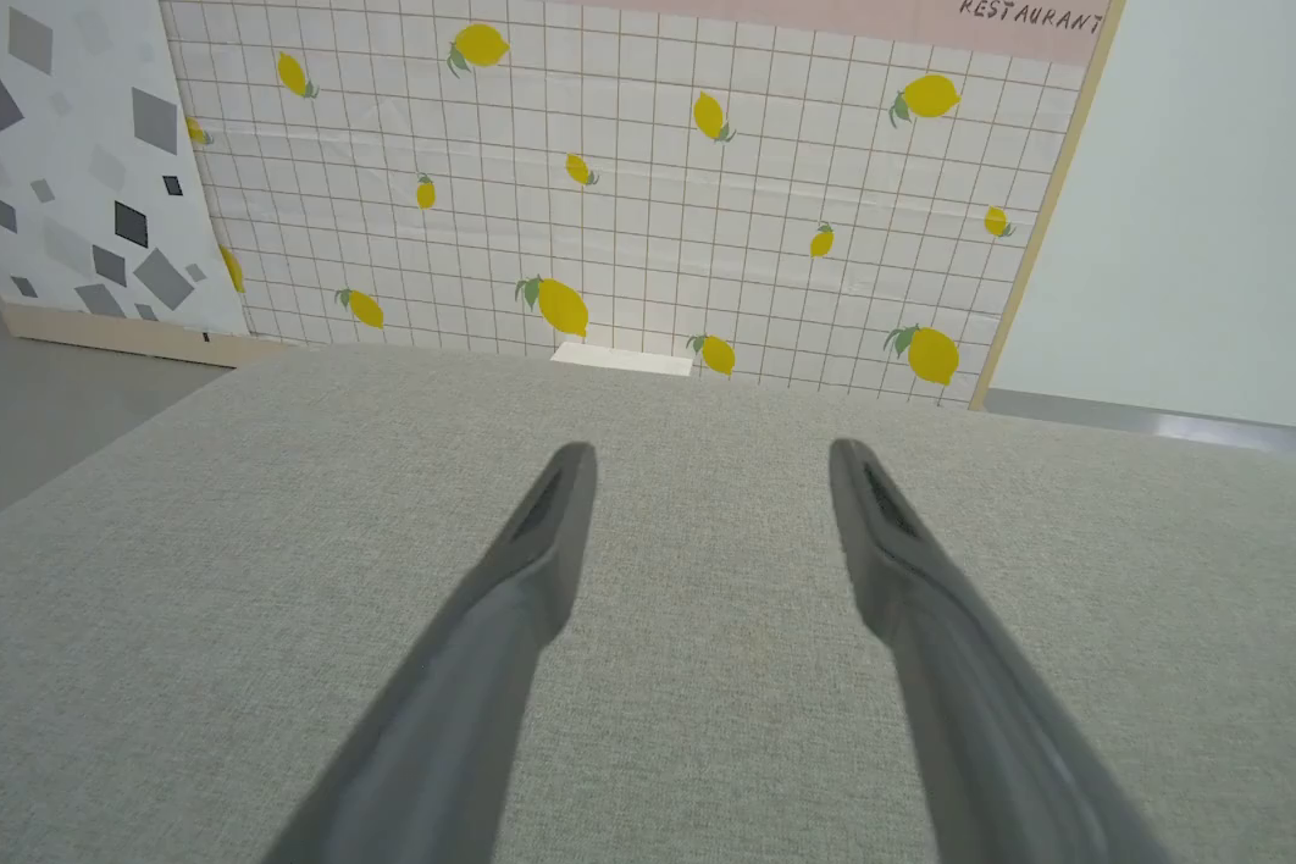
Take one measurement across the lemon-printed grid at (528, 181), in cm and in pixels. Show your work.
Physical size ≈ 123.5 cm
Edge pixels: (199, 150), (1029, 230)
Apparent size = sqrt((1029 - 199)^2 + (230 - 150)^2) = 834 px
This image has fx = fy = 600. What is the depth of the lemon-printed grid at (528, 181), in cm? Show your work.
Distance = focal length * physical size / apparent size = 600 * 123.5 / 834 = 88.8 cm
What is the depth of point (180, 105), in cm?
84.8
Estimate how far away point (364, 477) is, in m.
0.309
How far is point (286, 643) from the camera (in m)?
0.221
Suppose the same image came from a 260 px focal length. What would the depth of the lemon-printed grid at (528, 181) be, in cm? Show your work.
Distance = focal length * physical size / apparent size = 260 * 123.5 / 834 = 38.5 cm
